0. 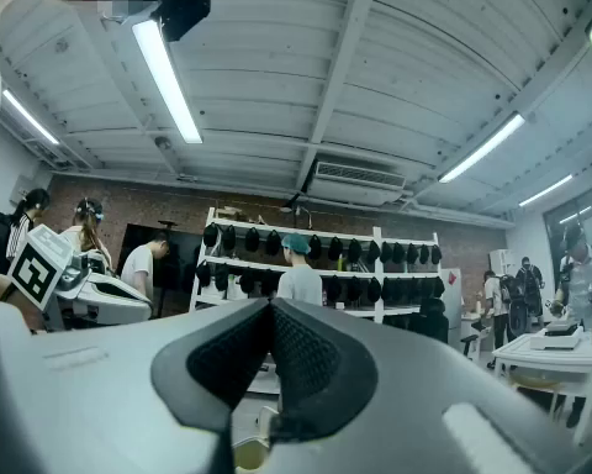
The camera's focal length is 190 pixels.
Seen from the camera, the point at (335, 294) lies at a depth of 1.93 metres.
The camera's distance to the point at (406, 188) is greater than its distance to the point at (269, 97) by 1.39 metres.
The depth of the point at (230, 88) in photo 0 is 1.30 metres.
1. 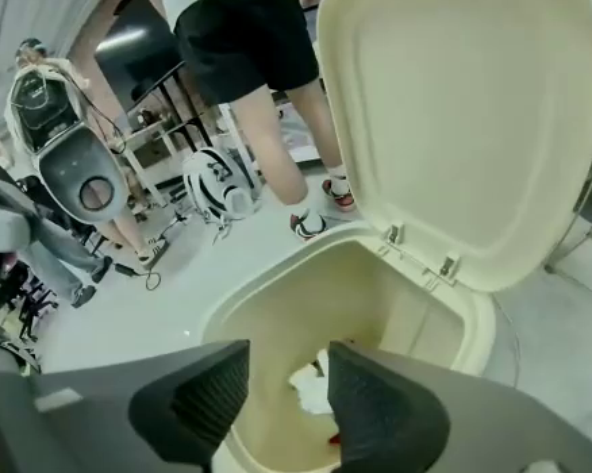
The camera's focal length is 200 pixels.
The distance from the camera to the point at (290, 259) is 0.24 metres.
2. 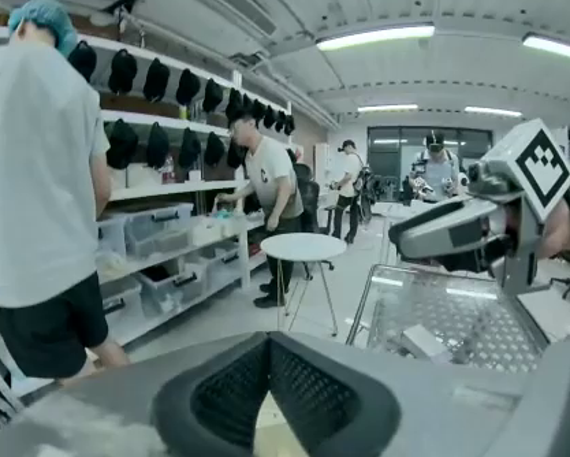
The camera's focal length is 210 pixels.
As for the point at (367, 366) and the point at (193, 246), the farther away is the point at (193, 246).
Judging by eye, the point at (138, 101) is 1.33 metres from the camera.
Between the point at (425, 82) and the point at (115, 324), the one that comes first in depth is the point at (115, 324).
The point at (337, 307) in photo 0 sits 2.01 metres from the camera.
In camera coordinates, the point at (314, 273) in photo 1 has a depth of 0.26 metres.
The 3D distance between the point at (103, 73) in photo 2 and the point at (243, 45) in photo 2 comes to 1.54 metres.
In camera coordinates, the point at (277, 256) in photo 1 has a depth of 0.87 metres.
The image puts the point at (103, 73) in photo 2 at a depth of 0.86 metres.
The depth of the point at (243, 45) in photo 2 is 1.78 metres.
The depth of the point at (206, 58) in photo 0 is 0.99 metres.
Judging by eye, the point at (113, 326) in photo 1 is 0.83 metres from the camera.
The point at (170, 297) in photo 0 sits 2.20 metres from the camera.
